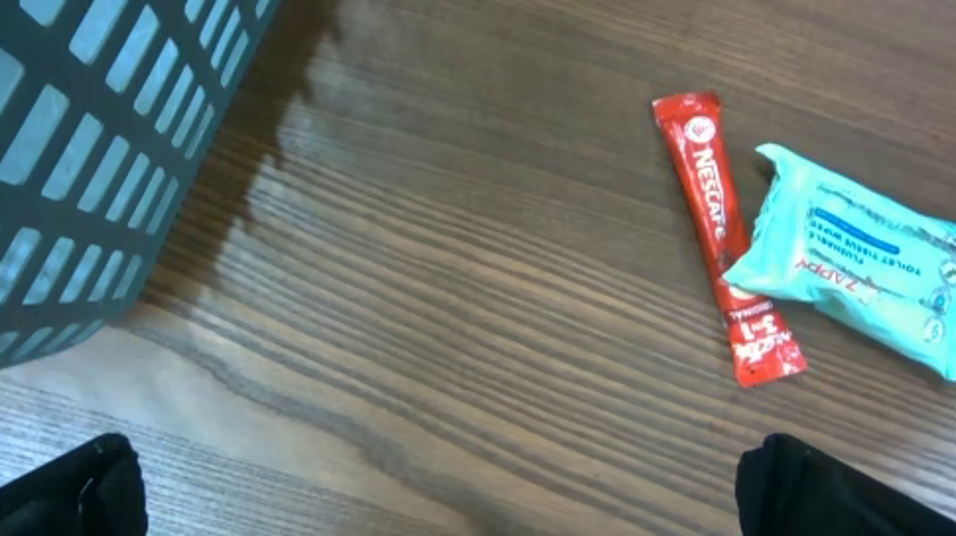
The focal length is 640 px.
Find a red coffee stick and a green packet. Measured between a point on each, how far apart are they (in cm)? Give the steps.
Red coffee stick: pixel (688, 113), depth ≈ 33.6 cm
Green packet: pixel (850, 253), depth ≈ 30.6 cm
Gap across the image ≈ 10.0 cm
Depth gap = 33.6 - 30.6 = 3.0 cm
Total distance = √(gap across the image² + depth gap²) = √(10.0² + 3.0²) = 10.4 cm
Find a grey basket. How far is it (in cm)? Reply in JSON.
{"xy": [44, 12], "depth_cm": 14.9}
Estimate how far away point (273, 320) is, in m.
0.316
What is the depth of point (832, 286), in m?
0.302
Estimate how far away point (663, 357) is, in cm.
32.5
